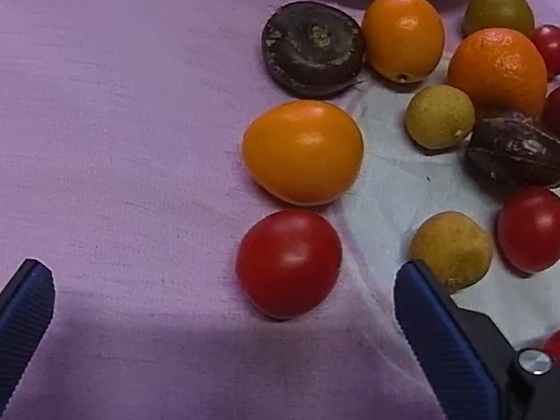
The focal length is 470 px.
Q1. With a dark bar growing down from the image's top, would the dark fruit near <311, 41> stay uncovered longer than the yellow-green fruit near <454, 246>?
A1. no

Q2. If this photo were flipped top-to-bottom, would the yellow-green fruit near <454, 246> be to the left or right of the dark fruit near <311, 41>?
A2. right

Q3. If the yellow-green fruit near <454, 246> and the dark fruit near <311, 41> traded places, would the yellow-green fruit near <454, 246> then be on the left or right of the dark fruit near <311, 41> in the photo?
A3. left

Q4. Treating the image as a 2D array with row 0 at the bottom, is the red cherry tomato near <290, 256> in a lower-numbered row than the dark fruit near <311, 41>?
A4. yes

